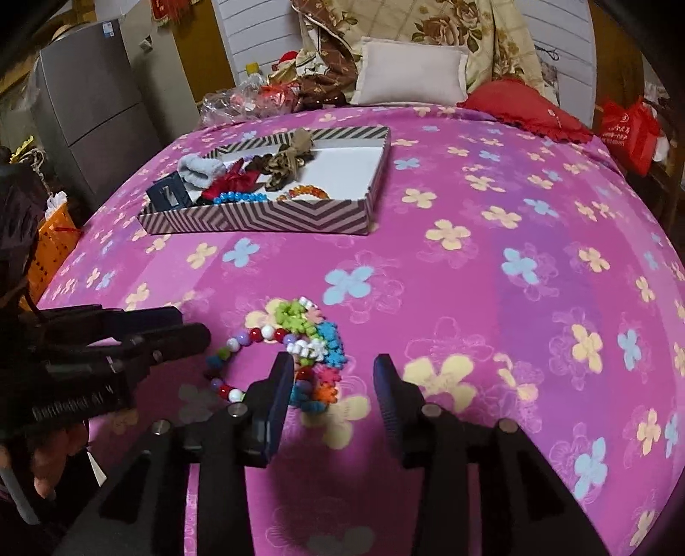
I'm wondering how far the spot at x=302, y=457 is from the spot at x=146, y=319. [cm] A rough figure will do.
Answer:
13
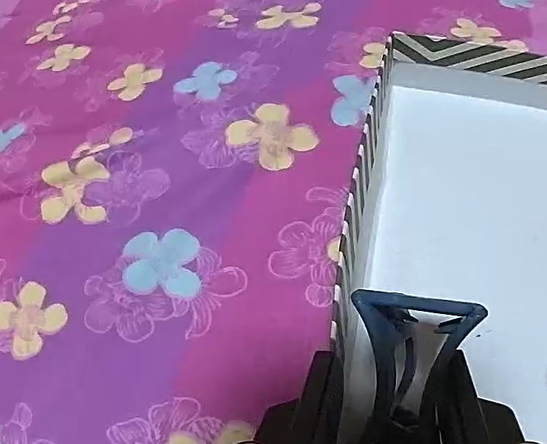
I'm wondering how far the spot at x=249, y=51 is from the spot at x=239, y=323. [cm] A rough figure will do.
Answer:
19
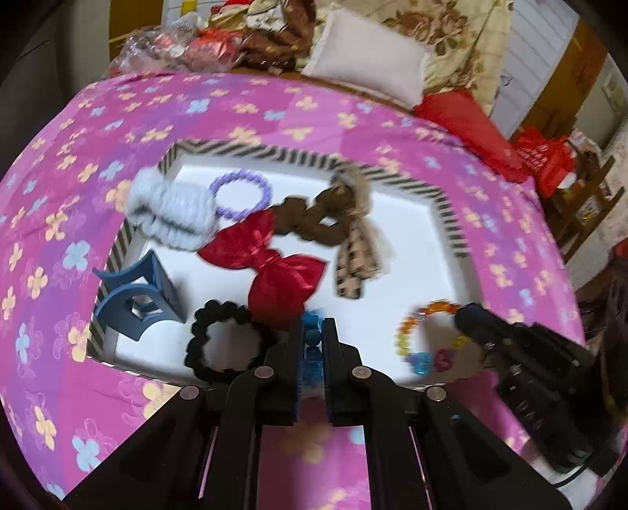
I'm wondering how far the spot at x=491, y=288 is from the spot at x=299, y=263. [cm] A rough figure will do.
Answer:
26
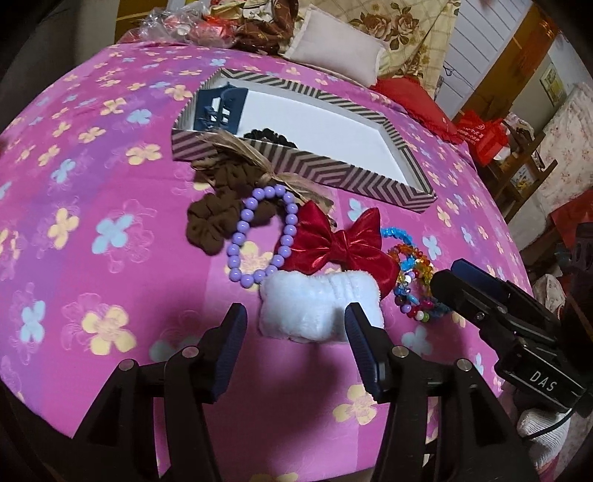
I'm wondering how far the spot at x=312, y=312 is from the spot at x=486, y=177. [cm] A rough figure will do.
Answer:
143
